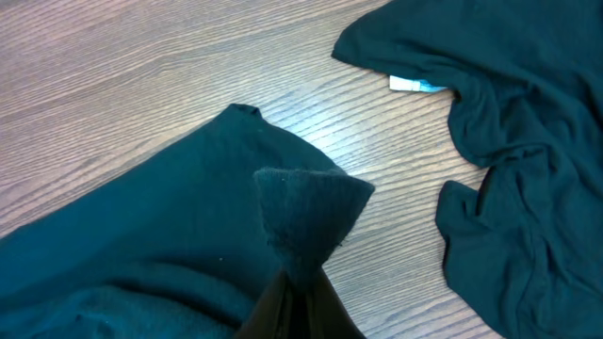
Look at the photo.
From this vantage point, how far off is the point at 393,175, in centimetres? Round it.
Approx. 36cm
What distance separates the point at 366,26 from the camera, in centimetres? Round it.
Approx. 36cm
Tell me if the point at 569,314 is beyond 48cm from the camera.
No
